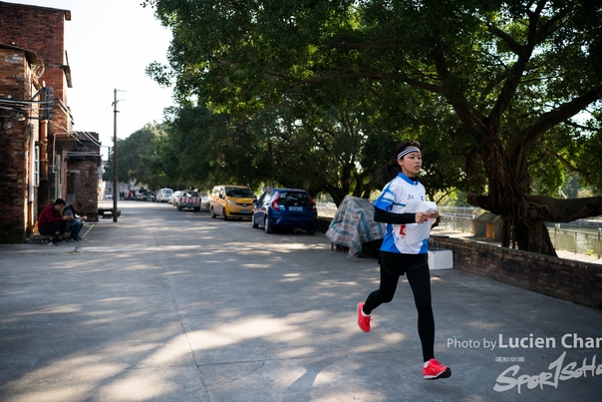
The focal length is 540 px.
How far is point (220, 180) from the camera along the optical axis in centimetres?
3537

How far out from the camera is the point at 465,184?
22636 mm

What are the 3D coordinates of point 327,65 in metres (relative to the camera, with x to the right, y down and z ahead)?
(0.71, -3.67, 14.69)

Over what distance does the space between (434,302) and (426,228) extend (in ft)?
11.1

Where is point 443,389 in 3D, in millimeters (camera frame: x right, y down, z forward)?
(1124, 1491, 4320)

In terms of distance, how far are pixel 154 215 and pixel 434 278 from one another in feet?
86.9

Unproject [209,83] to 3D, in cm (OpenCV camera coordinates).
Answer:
(-245, -316, 1458)

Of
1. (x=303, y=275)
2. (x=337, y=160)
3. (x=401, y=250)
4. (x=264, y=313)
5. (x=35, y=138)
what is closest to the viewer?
(x=401, y=250)

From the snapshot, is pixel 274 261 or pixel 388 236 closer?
pixel 388 236

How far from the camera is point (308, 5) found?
35.0 feet

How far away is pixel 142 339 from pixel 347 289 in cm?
402

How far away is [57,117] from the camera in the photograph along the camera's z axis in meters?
22.7

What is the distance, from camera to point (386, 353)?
5241mm

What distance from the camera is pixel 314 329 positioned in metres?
6.12

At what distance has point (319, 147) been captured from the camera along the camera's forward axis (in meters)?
28.8

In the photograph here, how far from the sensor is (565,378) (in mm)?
4660

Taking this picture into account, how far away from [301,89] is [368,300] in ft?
35.7

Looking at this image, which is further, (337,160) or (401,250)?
(337,160)

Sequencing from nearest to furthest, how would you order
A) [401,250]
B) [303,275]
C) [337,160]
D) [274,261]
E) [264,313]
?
[401,250] < [264,313] < [303,275] < [274,261] < [337,160]

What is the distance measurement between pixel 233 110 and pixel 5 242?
7.43m

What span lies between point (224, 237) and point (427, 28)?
34.0ft

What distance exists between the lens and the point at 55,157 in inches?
929

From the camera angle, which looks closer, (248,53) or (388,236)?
(388,236)
